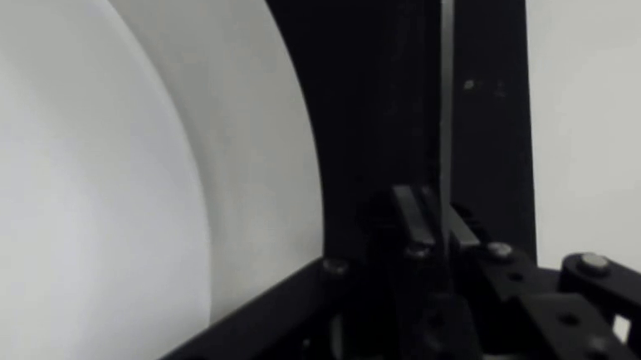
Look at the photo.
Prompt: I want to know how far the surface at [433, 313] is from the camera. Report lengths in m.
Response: Roughly 0.098 metres

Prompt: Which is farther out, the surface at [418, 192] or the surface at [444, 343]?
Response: The surface at [418, 192]

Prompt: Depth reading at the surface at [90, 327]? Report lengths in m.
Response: Roughly 0.140 metres

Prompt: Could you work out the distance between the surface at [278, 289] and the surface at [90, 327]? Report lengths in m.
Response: Roughly 0.056 metres

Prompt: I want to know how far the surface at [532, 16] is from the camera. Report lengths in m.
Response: Roughly 0.164 metres

